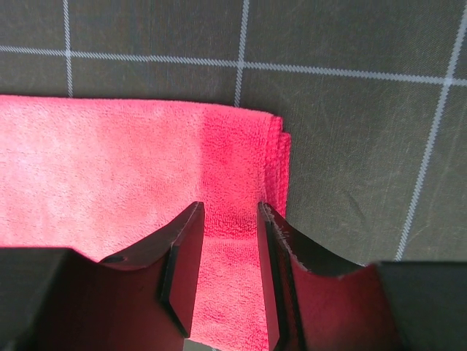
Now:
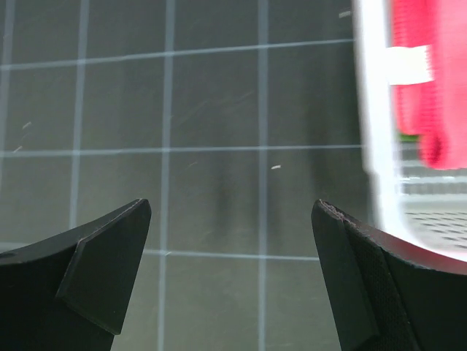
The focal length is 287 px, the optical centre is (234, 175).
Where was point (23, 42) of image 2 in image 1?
out of view
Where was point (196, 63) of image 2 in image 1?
[298, 93]
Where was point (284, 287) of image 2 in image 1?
out of view
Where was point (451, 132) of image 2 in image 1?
out of view
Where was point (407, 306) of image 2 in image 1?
on the gripper
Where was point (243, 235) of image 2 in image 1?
out of view
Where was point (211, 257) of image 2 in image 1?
out of view
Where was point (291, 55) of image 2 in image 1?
out of view
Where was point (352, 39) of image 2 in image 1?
out of view
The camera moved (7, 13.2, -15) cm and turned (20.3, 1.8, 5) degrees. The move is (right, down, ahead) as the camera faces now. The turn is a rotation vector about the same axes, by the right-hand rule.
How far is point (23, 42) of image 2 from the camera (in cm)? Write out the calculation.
Same point in image 1: out of view, so can't triangulate
Depth by eye ≈ 35.2 cm
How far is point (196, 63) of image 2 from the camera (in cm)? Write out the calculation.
Same point in image 1: (298, 93)
Lens distortion: small
Without the rotation = (298, 93) rotated by (-20.3, -1.8, -5) degrees = (284, 192)
Parallax in y = 192 − 63 = 129 px
Pixels from centre = 192 − 175 = 17 px
Depth = (focal length × move down − pixels from centre × move ahead) ÷ parallax = (287 × 13.2 − 17 × (-15)) ÷ 129 = (3788.4 − (-255)) ÷ 129 = 4043.4 ÷ 129 = 31.3 cm
